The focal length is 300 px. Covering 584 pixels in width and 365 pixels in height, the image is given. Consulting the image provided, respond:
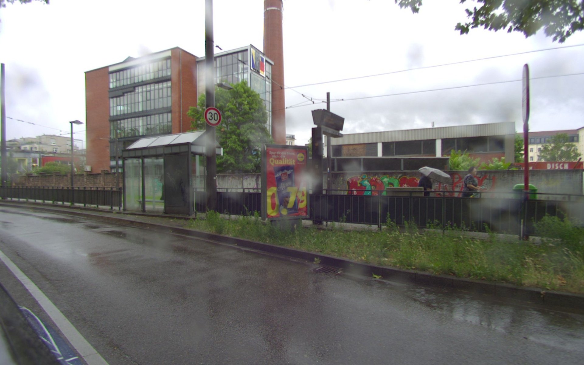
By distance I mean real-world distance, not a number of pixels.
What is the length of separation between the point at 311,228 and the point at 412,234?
2.48 m

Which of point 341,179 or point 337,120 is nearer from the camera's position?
point 337,120

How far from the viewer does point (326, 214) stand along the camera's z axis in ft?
26.8

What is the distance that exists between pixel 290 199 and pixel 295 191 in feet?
0.92

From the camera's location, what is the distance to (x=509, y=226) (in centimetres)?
625

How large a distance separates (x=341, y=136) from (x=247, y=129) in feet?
78.9

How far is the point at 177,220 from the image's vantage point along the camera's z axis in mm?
10719

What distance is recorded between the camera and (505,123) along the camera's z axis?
1980 centimetres

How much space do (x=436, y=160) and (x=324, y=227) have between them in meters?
13.9

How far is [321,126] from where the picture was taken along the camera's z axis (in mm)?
8581

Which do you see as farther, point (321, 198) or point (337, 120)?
point (337, 120)

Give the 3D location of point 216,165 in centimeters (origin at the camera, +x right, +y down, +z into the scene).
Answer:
(-729, -166, 3132)

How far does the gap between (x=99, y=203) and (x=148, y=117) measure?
96.6 feet

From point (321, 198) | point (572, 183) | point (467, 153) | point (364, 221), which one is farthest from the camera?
point (467, 153)

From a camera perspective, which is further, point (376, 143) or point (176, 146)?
point (376, 143)

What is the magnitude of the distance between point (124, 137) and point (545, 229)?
46962mm

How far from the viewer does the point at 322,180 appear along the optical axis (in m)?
8.30

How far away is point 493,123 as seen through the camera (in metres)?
20.1

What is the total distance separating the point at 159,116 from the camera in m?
39.7

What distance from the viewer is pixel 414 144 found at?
73.1ft

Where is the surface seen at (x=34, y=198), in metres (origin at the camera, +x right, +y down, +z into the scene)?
(-16.09, 1.07, 19.28)

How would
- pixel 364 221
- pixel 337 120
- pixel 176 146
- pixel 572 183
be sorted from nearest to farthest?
pixel 364 221, pixel 337 120, pixel 176 146, pixel 572 183

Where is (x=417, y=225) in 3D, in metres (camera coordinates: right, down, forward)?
(2.67, 0.88, 6.25)
